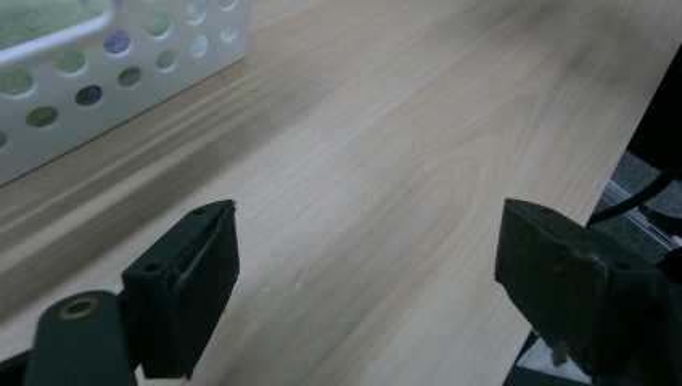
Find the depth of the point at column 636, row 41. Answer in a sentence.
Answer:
In this image, the depth of the point at column 636, row 41 is roughly 275 millimeters.
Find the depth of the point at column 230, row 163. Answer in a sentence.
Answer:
In this image, the depth of the point at column 230, row 163 is roughly 143 millimeters.
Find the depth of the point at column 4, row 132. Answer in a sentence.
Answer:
In this image, the depth of the point at column 4, row 132 is roughly 105 millimeters.
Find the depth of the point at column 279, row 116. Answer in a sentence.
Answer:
In this image, the depth of the point at column 279, row 116 is roughly 160 millimeters.
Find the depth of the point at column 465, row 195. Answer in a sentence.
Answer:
In this image, the depth of the point at column 465, row 195 is roughly 164 millimeters.
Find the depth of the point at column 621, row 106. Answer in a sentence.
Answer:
In this image, the depth of the point at column 621, row 106 is roughly 229 millimeters.
